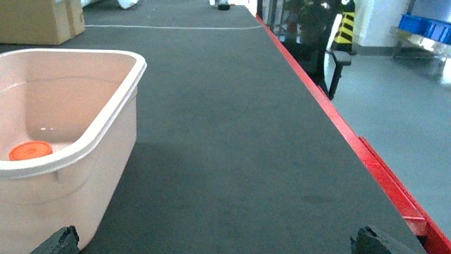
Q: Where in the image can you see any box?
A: x=107, y=108
